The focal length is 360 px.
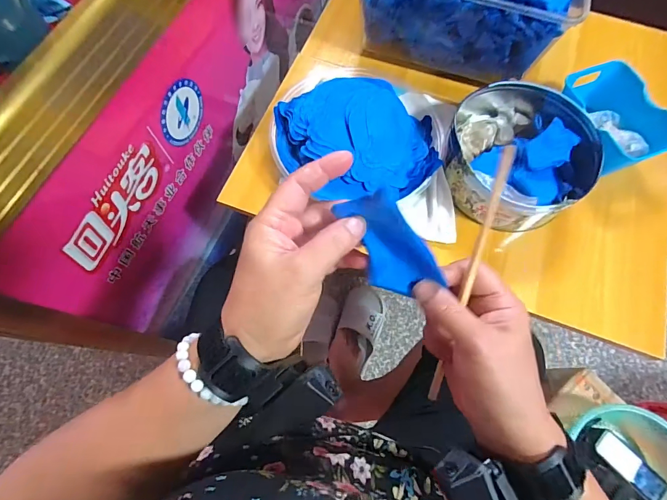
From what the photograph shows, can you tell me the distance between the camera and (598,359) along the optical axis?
2.959ft

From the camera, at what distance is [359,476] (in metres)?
0.294

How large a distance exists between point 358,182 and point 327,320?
460 millimetres

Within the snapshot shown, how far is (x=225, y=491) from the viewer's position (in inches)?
8.08

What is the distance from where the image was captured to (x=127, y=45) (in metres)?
0.363

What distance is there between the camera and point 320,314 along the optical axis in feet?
2.785

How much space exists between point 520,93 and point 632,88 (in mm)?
141

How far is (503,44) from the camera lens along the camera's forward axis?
0.503 m

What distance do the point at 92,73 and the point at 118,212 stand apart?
172 mm

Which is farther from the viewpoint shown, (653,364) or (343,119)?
(653,364)

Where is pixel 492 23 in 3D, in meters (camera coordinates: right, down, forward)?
(0.211, -0.301, 0.482)

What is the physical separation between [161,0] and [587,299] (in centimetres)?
60.8

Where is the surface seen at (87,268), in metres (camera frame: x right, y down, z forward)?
(-0.299, 0.022, 0.439)

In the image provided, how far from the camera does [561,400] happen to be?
73.5 centimetres

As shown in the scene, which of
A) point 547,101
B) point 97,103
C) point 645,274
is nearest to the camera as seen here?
point 97,103

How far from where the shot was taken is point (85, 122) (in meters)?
0.350

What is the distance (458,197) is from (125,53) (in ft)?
1.367

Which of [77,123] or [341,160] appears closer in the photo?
[341,160]

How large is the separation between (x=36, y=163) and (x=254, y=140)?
0.883ft

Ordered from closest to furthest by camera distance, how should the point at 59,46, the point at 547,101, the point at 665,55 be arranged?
the point at 59,46, the point at 547,101, the point at 665,55

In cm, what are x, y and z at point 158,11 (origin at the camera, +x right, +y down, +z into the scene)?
(-18.4, -25.1, 37.9)

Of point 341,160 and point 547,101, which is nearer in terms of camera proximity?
point 341,160

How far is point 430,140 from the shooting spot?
0.520 m
